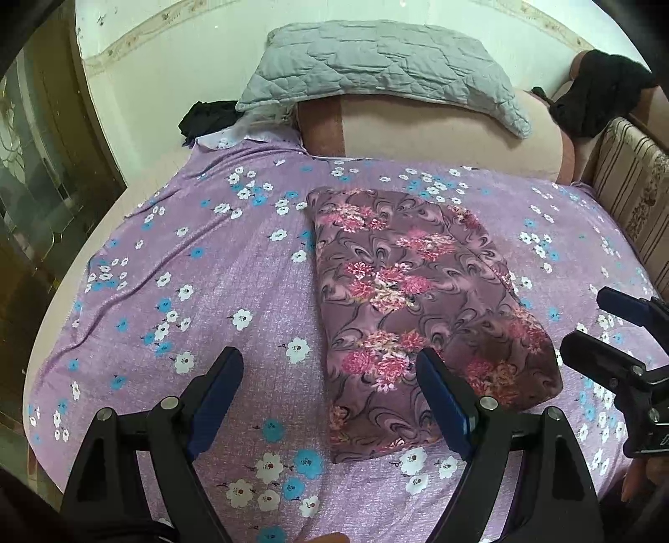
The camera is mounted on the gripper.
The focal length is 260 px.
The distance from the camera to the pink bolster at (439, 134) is 47.2 cm.
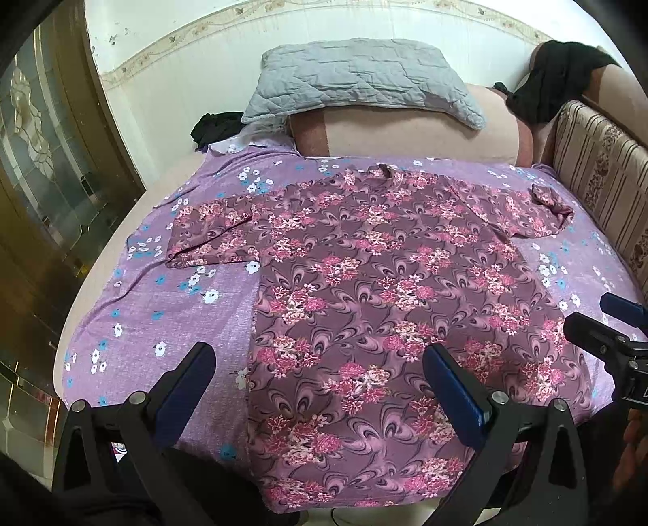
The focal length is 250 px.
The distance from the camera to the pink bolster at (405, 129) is 57.8 cm.
